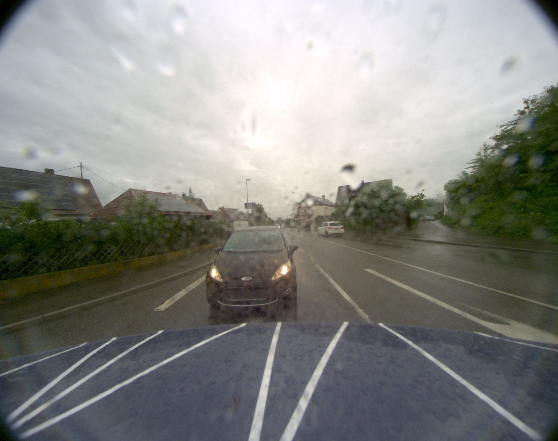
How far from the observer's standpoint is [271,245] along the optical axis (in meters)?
5.14

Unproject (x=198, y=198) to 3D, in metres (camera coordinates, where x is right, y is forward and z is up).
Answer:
(-22.16, 54.76, 5.93)

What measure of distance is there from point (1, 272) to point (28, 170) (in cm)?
2760

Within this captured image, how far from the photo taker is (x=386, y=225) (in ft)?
68.3

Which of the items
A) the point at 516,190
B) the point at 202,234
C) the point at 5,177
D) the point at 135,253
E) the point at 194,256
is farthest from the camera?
the point at 5,177

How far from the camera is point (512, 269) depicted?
610 centimetres

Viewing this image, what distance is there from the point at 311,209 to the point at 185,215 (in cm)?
5618

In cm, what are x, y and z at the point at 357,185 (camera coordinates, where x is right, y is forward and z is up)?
(1619, 4055, 710)

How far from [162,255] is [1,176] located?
83.2ft

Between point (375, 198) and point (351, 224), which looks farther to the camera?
point (351, 224)

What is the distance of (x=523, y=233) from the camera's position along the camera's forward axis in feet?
33.9

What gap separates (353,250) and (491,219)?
392 inches

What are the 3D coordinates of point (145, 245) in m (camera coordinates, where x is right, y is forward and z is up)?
(-5.08, 7.53, -0.95)

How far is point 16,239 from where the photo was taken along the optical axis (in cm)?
462

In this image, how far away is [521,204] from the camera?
41.0 feet

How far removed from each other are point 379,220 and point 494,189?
9.19 metres

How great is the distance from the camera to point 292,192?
175 feet

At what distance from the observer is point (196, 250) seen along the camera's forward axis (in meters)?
10.2

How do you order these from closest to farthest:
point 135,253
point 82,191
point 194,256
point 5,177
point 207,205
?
point 135,253
point 194,256
point 5,177
point 82,191
point 207,205

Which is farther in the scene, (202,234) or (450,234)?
(450,234)

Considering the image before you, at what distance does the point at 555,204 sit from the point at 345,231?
461 inches

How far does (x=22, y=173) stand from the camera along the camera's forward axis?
68.2ft
